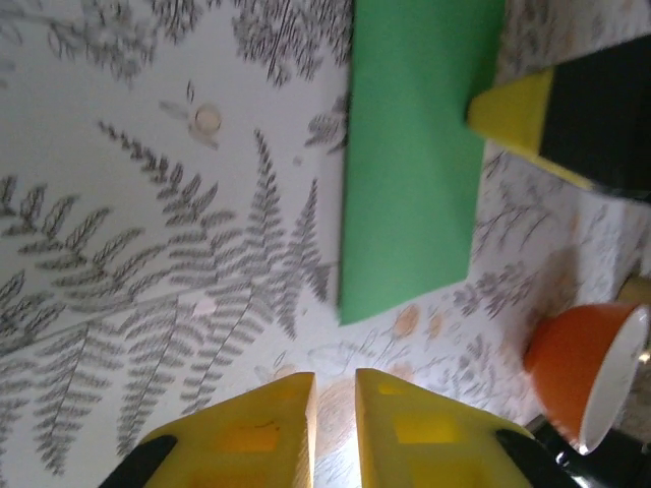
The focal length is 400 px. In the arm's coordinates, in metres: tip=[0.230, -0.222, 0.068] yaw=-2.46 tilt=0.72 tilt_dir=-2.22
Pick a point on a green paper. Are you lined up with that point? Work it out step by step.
Green paper: at (423, 53)
Going straight down, the gripper lands at: (230, 312)
Offset right in the picture ≈ 0.093 m
Offset up in the picture ≈ 0.088 m
Picture right, in the arm's axes = (cos(yaw), sin(yaw)) = (cos(-2.46), sin(-2.46)) = (-0.777, -0.630)
Picture up, in the arm's axes = (-sin(yaw), cos(yaw)) = (0.630, -0.777)
Move = offset right × picture right + offset up × picture up = 0.093 × (-0.777, -0.630) + 0.088 × (0.630, -0.777) = (-0.017, -0.127) m
Target = tip + move = (0.230, -0.222) + (-0.017, -0.127) = (0.213, -0.349) m
Length of the move = √((-0.017)² + (-0.127)²) = 0.128 m
Lined up (within 0.02 m)? 0.128 ≥ 0.02, so no
